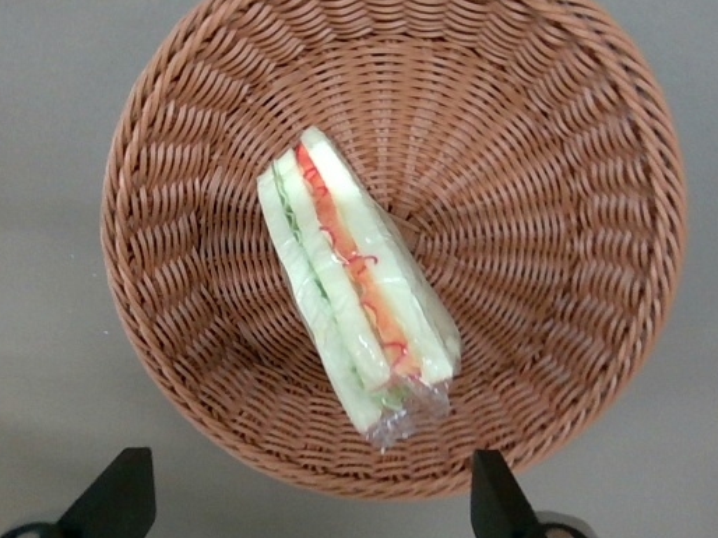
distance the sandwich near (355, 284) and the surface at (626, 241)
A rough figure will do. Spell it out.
Fifteen centimetres
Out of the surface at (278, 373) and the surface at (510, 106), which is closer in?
The surface at (510, 106)
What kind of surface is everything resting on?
A plain grey surface.
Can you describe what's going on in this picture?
A round brown wicker basket sits on a plain grey surface, seen from above. Inside it lies a single sandwich in clear wrapping, with white bread and red, orange and green filling showing. Two black gripper fingers poke in at the bottom edge.
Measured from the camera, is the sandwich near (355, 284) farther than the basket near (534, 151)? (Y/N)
N
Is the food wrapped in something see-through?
Yes, in clear plastic.
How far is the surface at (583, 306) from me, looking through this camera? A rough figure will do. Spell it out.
Thirty-one centimetres
